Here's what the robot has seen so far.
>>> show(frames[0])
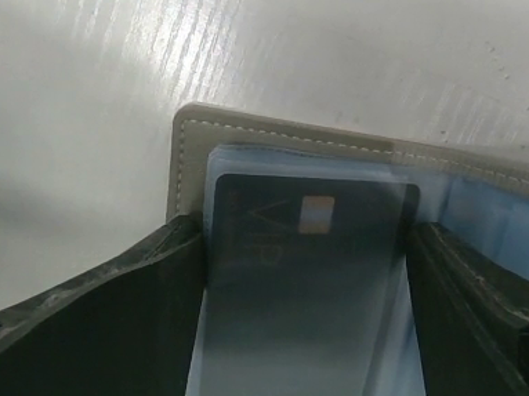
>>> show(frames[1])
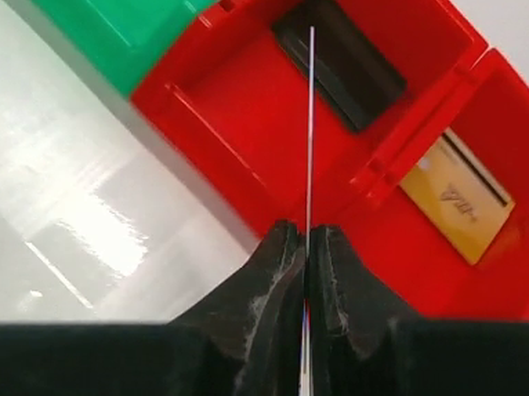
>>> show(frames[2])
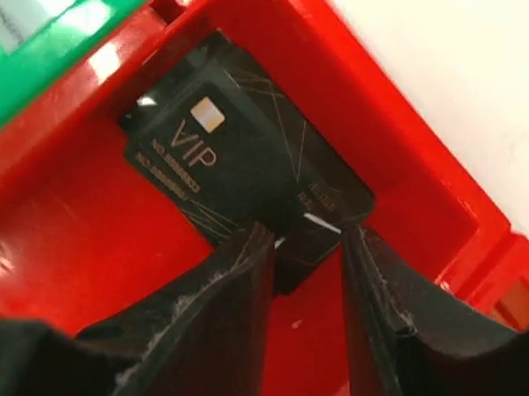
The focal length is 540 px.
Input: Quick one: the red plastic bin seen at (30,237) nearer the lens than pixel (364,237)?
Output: nope
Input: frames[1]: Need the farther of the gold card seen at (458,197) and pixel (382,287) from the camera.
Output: the gold card seen at (458,197)
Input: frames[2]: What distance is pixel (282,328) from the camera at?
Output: 0.228m
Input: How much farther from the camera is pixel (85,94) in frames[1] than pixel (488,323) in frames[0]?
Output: 0.242m
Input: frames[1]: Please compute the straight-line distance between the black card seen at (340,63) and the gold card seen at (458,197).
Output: 0.125m
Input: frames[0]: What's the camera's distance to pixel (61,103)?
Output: 0.151m
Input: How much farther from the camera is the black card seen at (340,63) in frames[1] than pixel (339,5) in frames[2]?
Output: 0.147m
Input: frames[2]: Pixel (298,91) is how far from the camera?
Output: 0.199m
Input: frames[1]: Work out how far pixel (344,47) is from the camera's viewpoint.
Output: 0.373m
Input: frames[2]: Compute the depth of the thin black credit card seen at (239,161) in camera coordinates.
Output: 0.216m
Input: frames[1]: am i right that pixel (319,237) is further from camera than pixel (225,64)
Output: nope
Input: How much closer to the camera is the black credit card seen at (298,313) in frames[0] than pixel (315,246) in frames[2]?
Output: 0.069m
